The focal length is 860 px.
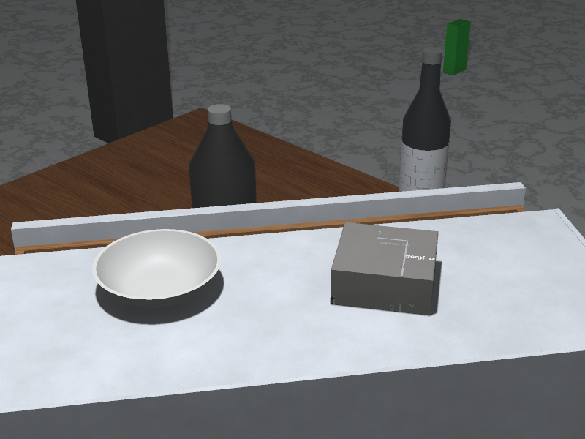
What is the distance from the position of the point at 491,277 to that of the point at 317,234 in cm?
15.6

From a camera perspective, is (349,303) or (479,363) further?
(349,303)

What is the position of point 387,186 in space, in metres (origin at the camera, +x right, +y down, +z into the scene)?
(0.174, -0.061, 1.581)

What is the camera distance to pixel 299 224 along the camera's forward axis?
83.4 centimetres

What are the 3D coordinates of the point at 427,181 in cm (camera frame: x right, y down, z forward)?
(21.7, -6.2, 139.3)

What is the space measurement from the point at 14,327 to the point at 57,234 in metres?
0.16

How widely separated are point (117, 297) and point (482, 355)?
0.27 metres

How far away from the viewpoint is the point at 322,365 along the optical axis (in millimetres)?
612

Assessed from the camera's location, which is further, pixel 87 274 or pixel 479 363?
pixel 87 274

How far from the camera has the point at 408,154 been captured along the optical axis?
4.543ft

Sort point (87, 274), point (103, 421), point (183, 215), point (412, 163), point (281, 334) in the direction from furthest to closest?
point (412, 163)
point (183, 215)
point (87, 274)
point (281, 334)
point (103, 421)

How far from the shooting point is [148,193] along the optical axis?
5.122ft

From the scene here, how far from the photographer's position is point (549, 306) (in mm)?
671

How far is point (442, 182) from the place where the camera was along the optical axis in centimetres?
141.1

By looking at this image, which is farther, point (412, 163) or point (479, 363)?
point (412, 163)

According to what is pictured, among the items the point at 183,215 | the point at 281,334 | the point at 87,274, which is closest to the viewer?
the point at 281,334

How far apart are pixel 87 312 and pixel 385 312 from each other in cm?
23.0

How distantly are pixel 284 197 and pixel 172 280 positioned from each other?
0.86 meters

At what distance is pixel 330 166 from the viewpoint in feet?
5.41

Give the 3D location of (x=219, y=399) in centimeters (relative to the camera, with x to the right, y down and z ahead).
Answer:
(-5.1, 12.4, 59.6)

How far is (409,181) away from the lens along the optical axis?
1.40 metres

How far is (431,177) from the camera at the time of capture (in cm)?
139.0

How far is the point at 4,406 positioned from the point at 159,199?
97.9cm
